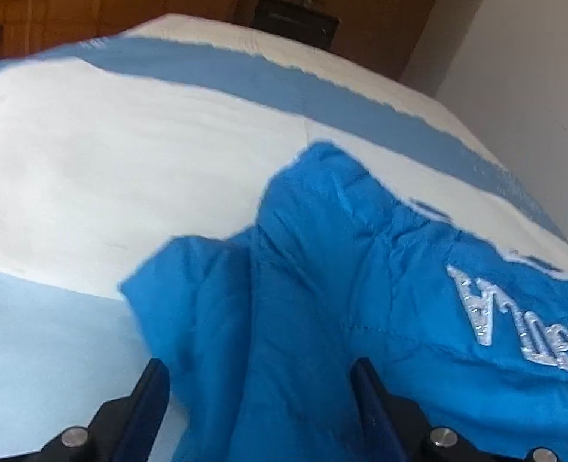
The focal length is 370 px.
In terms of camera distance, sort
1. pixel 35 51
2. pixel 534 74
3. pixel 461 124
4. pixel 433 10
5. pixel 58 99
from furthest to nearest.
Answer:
pixel 433 10
pixel 35 51
pixel 534 74
pixel 461 124
pixel 58 99

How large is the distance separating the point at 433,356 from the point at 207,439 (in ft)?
0.364

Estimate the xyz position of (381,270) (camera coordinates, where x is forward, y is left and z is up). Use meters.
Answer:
(0.181, -0.050, -0.019)

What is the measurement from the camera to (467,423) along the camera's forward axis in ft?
0.448

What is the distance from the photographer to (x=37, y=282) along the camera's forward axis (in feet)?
0.537

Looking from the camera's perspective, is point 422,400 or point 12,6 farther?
point 12,6

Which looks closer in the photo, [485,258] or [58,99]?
[485,258]

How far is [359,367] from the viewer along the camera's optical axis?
0.349 ft

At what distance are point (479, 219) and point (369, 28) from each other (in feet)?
8.223

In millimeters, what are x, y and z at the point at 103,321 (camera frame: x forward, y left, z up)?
(163, 90, -44)

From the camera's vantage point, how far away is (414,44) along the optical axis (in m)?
2.482

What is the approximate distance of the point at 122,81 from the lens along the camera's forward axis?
15.51 inches

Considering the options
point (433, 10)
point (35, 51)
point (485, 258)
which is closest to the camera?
point (485, 258)

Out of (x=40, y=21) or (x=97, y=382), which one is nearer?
(x=97, y=382)

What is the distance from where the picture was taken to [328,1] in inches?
88.99

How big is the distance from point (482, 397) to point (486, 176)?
2.023 ft

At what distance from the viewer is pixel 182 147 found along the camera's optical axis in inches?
12.31

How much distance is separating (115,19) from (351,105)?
1787 mm

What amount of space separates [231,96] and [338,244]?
340mm

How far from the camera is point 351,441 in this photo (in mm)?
95

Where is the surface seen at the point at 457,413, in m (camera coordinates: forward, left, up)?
(0.138, -0.081, -0.080)

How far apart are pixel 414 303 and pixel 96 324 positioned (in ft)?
0.521

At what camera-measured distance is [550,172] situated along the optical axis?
1220 millimetres
